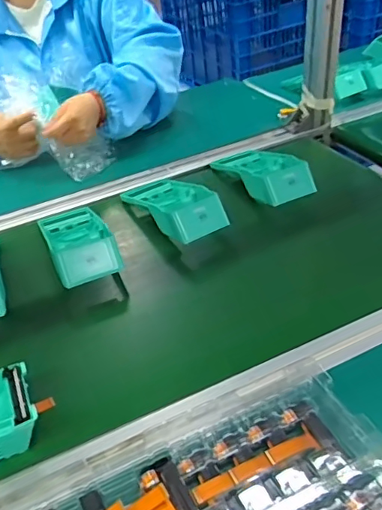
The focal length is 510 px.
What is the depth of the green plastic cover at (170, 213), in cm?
74.2
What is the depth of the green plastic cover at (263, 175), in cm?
78.8
